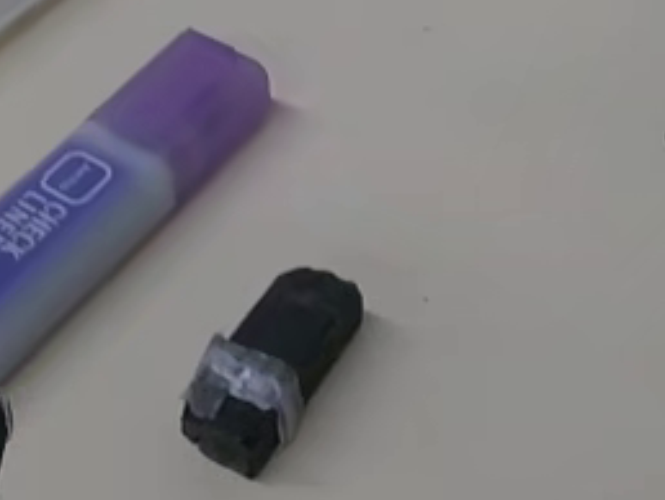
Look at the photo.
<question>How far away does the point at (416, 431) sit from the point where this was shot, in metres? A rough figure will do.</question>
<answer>The point at (416, 431) sits about 0.17 m away.</answer>
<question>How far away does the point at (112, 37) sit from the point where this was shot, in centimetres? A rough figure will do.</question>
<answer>I'd say 24 cm.</answer>
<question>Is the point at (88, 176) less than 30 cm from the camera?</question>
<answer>yes</answer>
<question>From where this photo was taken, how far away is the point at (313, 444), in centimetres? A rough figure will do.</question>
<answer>I'd say 17 cm.</answer>
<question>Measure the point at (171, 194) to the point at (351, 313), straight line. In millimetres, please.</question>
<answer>~47 mm</answer>
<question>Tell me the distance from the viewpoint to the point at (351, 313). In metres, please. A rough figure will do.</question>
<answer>That's 0.18 m.</answer>
